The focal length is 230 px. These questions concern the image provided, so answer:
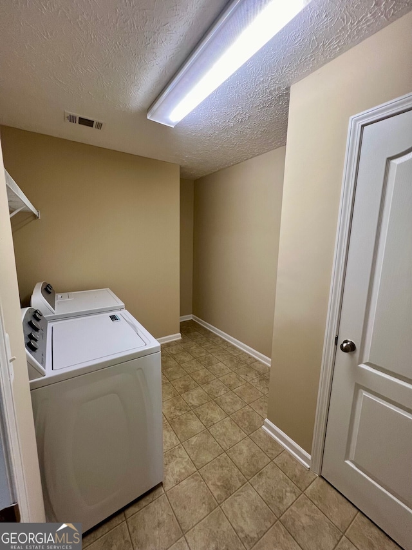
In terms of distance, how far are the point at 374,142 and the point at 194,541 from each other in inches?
84.1

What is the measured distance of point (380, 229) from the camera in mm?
1095

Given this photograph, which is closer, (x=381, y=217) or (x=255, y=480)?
(x=381, y=217)

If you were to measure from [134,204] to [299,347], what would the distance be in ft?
7.46

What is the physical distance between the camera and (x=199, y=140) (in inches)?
84.6

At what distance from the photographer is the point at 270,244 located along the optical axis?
2.56 metres

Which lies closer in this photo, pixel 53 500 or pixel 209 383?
pixel 53 500

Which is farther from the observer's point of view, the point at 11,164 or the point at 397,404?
the point at 11,164

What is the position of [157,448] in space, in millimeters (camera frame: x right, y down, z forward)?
(-281, 1000, 1307)

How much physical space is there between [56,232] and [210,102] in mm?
1840

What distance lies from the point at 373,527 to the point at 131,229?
2975 millimetres

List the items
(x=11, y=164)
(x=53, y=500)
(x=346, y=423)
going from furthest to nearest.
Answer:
(x=11, y=164), (x=346, y=423), (x=53, y=500)

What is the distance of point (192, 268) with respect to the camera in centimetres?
401

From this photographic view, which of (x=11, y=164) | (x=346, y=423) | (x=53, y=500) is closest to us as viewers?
(x=53, y=500)

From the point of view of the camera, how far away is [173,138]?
6.95ft

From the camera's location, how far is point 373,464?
3.94ft

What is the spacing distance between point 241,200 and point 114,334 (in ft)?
7.25

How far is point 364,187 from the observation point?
1.12 meters

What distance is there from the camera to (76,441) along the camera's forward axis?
1.05 m

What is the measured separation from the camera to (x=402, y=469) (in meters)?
1.10

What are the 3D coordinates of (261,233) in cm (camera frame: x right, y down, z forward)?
(65, -49, 266)

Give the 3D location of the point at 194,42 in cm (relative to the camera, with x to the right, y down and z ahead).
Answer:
(-6, -111, 109)

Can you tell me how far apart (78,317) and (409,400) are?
2019mm
